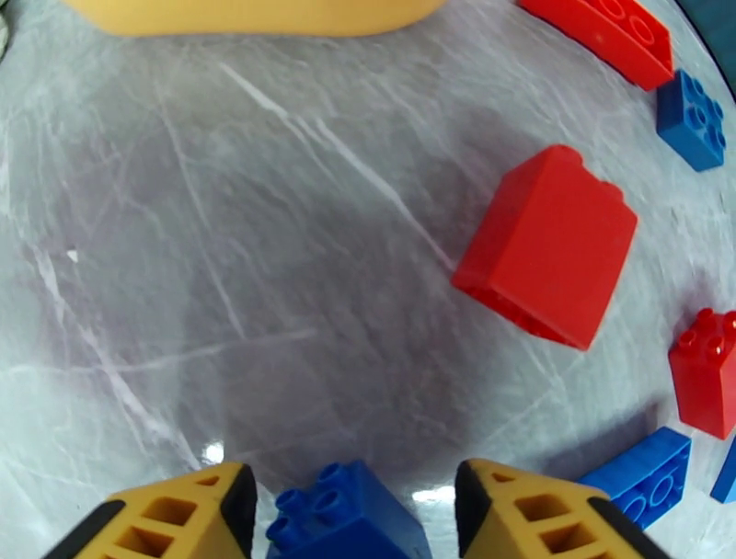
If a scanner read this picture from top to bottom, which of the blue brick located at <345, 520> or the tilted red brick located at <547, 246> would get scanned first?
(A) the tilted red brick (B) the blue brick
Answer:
A
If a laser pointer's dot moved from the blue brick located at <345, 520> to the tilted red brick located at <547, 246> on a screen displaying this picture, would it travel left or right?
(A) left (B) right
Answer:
B
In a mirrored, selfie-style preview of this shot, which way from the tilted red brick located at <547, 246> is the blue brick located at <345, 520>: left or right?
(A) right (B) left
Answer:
A
